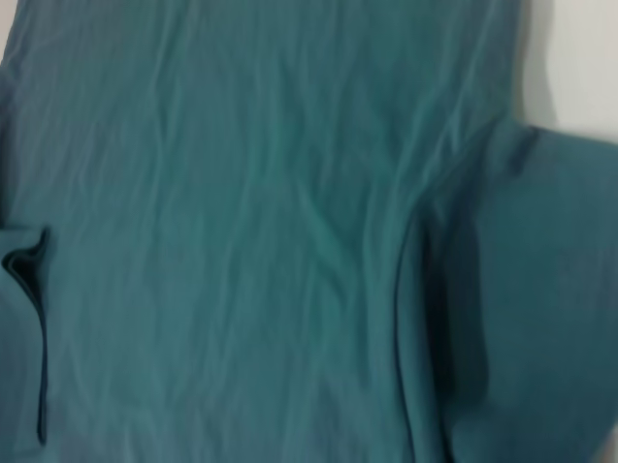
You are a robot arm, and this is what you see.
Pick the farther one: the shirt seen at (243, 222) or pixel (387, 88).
The shirt seen at (243, 222), it's more distant.

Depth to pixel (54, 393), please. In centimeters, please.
Maybe 40.6 centimeters.

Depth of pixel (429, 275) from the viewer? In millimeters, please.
242 millimeters, roughly.

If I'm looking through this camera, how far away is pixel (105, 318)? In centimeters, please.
I'd estimate 38.8 centimeters.

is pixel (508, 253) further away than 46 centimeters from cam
no

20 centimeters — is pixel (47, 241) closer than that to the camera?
no

